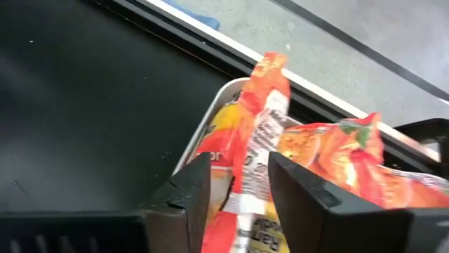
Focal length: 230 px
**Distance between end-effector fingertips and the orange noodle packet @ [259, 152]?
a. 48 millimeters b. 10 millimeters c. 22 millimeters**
b.

